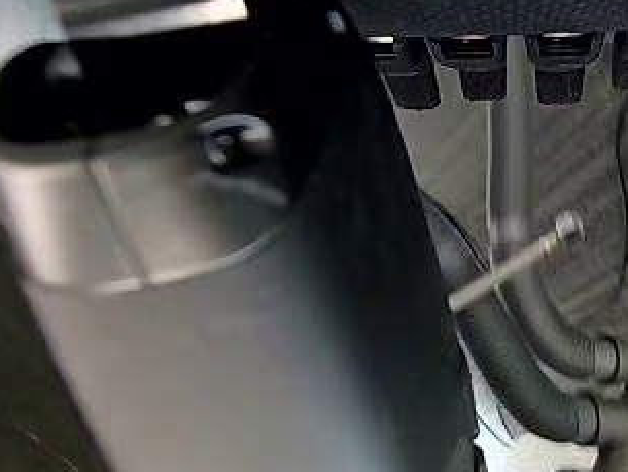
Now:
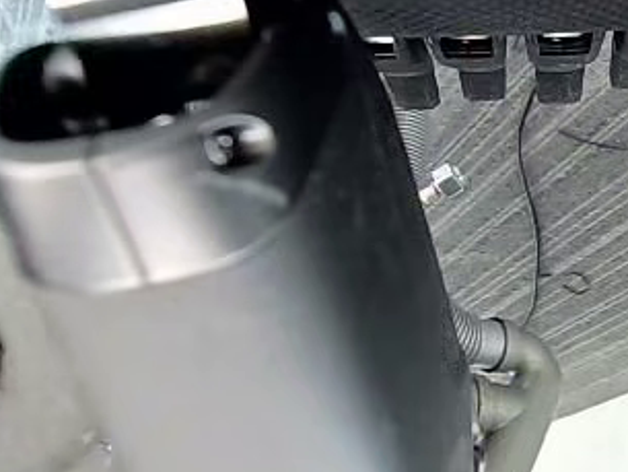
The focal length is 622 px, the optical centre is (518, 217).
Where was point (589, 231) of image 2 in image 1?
out of view
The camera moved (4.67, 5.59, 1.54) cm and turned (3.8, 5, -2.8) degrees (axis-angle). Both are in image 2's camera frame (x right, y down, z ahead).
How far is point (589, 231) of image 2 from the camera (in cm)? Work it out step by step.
In image 1: out of view, so can't triangulate
Depth by eye ≈ 82.5 cm
